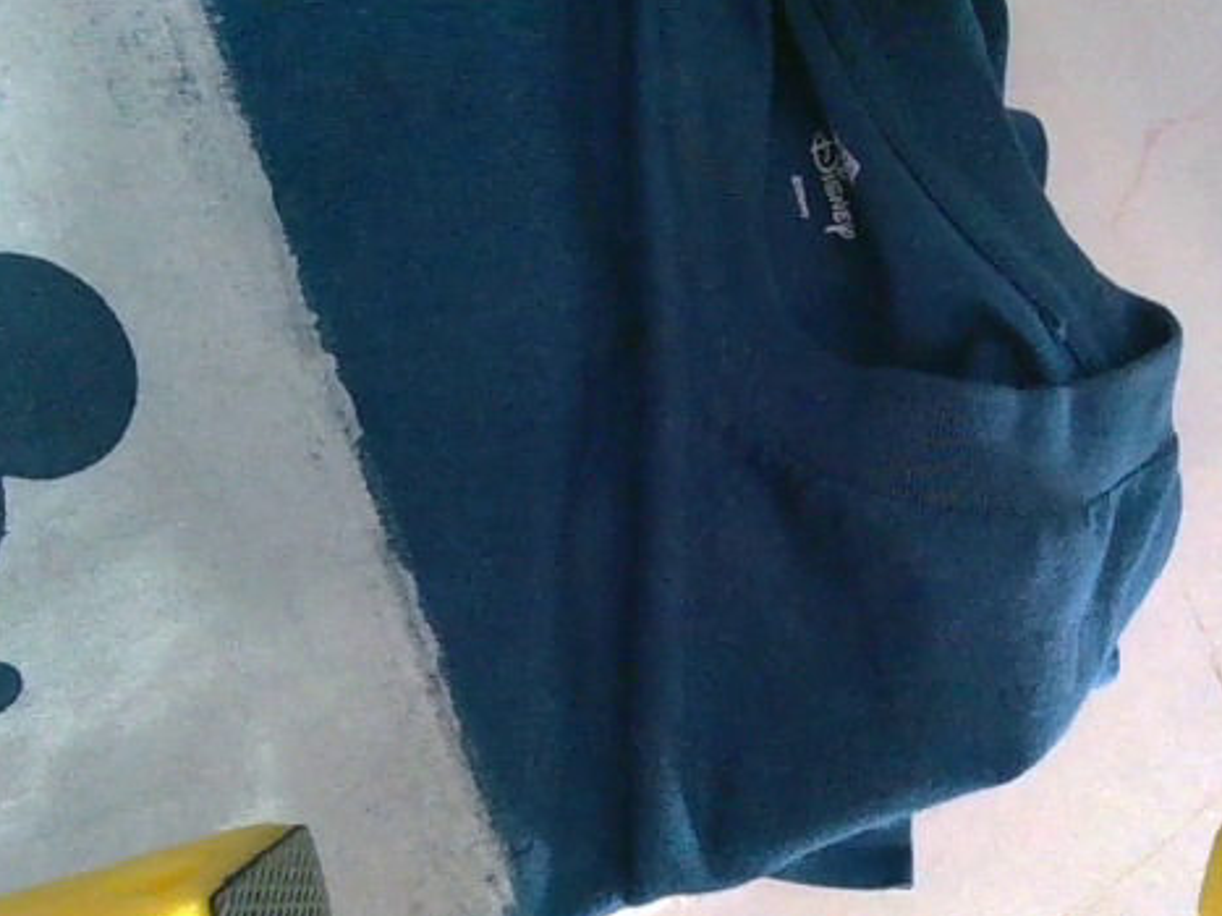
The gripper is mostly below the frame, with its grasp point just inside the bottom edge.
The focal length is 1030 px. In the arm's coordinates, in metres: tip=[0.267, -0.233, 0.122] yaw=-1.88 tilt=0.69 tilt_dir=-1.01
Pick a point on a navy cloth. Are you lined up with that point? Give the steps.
Navy cloth: at (775, 461)
Going straight down, the gripper lands at: (503, 730)
Gap right in the image ≈ 0.046 m
Gap up in the image ≈ 0.045 m
Image right, in the arm's axes = (cos(yaw), sin(yaw)) = (cos(-1.88), sin(-1.88)) = (-0.304, -0.953)
Image up, in the arm's axes = (-sin(yaw), cos(yaw)) = (0.953, -0.304)
Move = gap right * image right + gap up * image up = 0.046 * (-0.304, -0.953) + 0.045 * (0.953, -0.304) = (0.029, -0.058) m
New position = tip + move = (0.267, -0.233) + (0.029, -0.058) = (0.296, -0.291) m
Distance to move = sqrt(0.029^2 + (-0.058)^2) = 0.065 m
Lined up (within 0.02 m)? 0.065 >= 0.02, so no
